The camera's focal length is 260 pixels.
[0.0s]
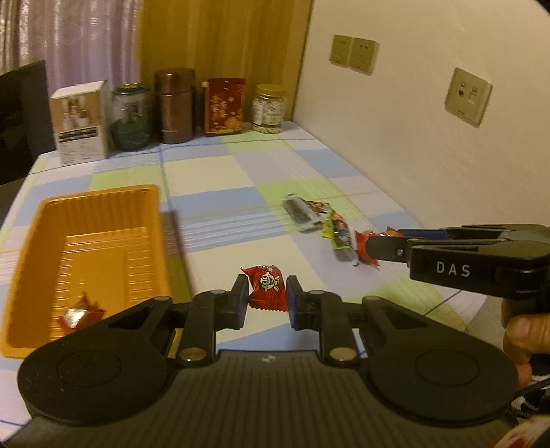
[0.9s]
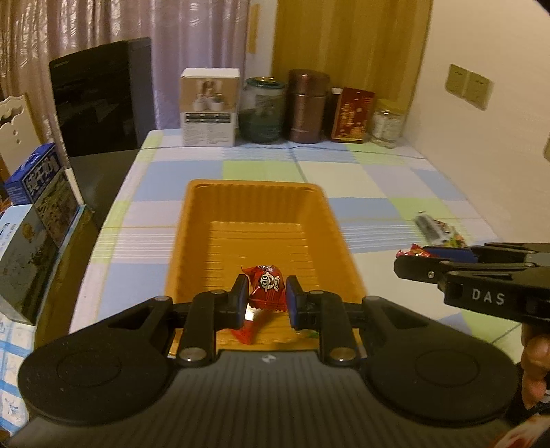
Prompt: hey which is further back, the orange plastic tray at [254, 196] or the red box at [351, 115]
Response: The red box.

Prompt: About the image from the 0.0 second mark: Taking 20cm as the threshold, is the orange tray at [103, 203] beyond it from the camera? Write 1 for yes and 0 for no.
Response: 1

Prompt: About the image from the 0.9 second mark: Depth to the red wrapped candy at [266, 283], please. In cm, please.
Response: About 14.9cm.

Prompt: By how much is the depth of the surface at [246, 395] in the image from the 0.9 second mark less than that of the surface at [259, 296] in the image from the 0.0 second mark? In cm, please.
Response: 9.4cm.

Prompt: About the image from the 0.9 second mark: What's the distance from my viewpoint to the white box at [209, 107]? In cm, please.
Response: About 54.8cm.

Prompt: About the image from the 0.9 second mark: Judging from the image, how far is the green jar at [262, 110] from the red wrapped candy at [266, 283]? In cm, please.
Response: About 54.8cm.

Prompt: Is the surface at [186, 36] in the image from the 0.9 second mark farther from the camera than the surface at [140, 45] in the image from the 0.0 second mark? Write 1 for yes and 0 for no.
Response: 1

